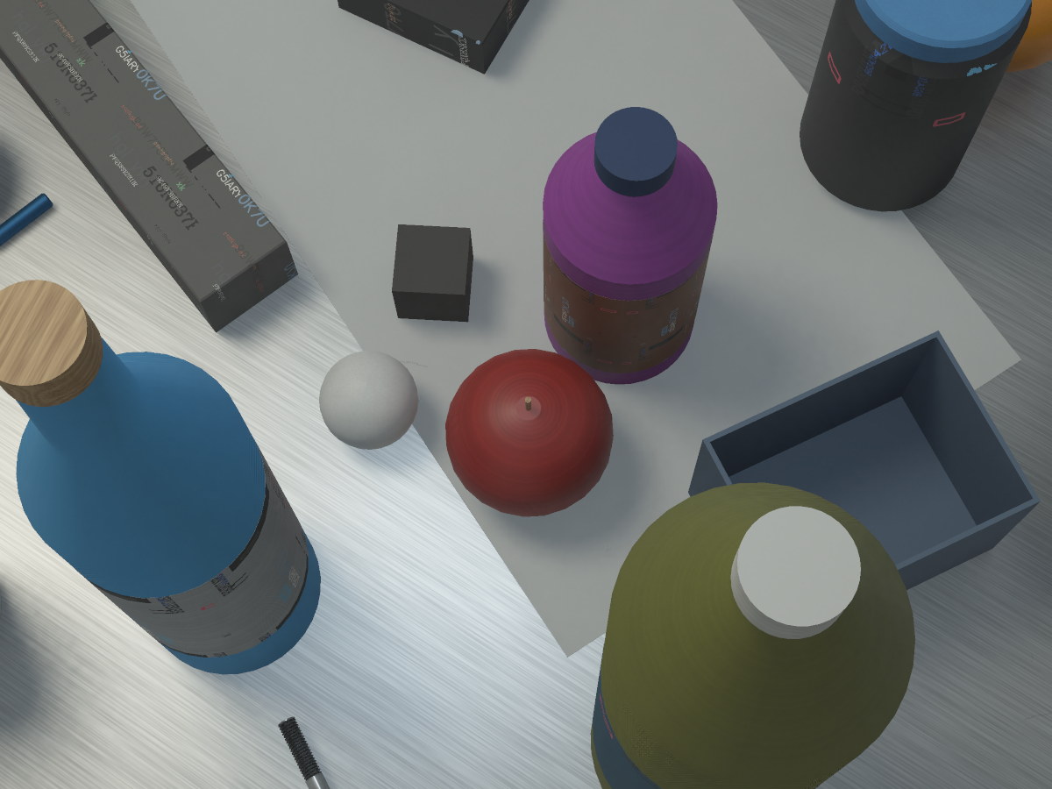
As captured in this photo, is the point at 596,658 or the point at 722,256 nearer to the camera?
the point at 596,658

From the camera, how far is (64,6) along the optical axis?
78.3 cm

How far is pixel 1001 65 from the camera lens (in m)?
0.67

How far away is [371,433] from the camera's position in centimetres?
71.9

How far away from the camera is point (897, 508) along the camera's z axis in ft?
2.41

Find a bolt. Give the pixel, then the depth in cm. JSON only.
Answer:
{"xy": [302, 754], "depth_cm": 69.6}

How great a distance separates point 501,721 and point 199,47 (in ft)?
1.17

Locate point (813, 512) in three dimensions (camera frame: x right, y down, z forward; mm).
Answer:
(71, 29, 417)

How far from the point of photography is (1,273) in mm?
781

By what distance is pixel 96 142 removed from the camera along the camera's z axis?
0.76 m

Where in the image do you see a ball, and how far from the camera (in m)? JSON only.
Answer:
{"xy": [368, 400], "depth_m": 0.713}

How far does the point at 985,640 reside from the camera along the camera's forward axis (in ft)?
2.36

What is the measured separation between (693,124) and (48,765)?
40.7 cm

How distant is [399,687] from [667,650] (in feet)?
0.91

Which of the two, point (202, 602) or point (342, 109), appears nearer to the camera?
point (202, 602)

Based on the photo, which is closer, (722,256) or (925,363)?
(925,363)

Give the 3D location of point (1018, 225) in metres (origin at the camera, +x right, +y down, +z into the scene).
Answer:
(0.227, -0.078, 0.781)

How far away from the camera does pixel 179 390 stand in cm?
53.1

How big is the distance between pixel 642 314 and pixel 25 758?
316mm
